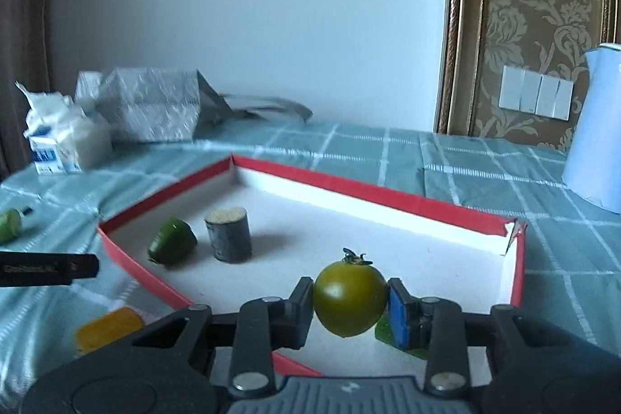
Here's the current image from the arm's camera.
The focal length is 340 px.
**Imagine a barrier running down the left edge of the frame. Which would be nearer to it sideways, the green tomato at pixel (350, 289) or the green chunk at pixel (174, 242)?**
the green chunk

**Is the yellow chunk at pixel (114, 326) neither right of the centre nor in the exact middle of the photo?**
yes

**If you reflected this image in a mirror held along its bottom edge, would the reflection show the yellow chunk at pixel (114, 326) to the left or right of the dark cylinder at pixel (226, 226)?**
left

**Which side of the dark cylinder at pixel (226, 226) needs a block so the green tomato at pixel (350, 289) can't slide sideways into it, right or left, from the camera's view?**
right

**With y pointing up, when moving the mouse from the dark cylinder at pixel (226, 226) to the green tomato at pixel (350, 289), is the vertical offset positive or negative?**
negative

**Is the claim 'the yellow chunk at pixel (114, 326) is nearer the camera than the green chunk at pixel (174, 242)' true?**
yes

